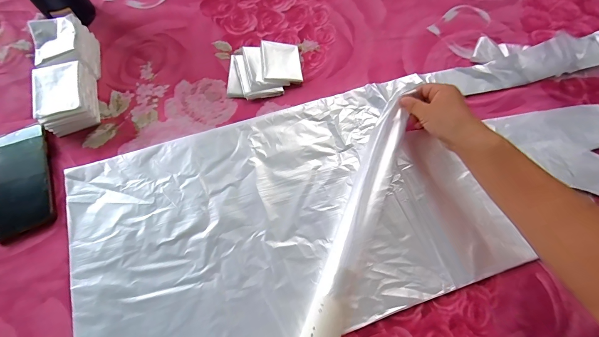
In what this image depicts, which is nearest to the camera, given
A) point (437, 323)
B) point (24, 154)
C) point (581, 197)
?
point (581, 197)

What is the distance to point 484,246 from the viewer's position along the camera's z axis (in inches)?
13.78

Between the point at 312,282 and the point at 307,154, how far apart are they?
0.556 ft

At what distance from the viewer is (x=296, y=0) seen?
0.531 metres

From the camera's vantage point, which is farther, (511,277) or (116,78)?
(116,78)

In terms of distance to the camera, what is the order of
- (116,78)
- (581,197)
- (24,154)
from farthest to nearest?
(116,78) → (24,154) → (581,197)

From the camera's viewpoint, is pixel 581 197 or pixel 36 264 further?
pixel 36 264

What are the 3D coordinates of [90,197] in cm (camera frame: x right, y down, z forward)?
(-27.8, 3.9, 37.4)

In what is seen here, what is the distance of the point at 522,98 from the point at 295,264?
426mm

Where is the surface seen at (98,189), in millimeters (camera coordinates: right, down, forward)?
(-272, 29, 379)

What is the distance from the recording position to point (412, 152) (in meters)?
0.399

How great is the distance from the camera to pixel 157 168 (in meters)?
0.390

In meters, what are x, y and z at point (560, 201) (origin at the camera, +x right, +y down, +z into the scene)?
(0.256, 0.032, 0.276)

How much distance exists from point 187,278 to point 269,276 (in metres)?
0.099

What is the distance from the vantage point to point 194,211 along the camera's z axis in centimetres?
36.8

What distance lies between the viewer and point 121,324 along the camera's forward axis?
1.042 ft

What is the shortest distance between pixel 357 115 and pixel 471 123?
154 millimetres

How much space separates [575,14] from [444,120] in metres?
0.416

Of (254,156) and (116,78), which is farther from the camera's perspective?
(116,78)

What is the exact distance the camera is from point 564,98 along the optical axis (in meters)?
0.436

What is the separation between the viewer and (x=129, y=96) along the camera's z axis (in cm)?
44.4

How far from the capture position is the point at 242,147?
0.401 meters

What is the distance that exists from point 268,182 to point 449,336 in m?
0.279
